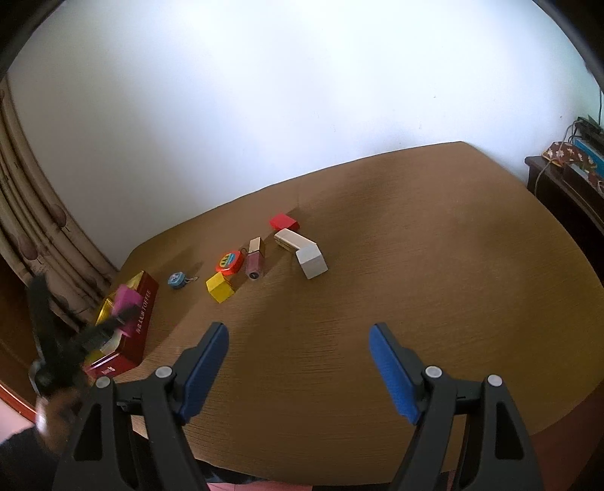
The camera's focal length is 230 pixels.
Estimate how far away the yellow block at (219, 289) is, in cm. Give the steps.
Physical size ~ 4.5 cm
Opposite edges: (210, 277), (227, 299)
Apparent size = sqrt((227 - 210)**2 + (299 - 277)**2) = 28 px
Distance from the camera = focal length * physical size / apparent size = 230 * 4.5 / 28 = 37.0 cm
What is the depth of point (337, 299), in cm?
27.6
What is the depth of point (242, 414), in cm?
20.5
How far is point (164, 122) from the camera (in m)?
0.49
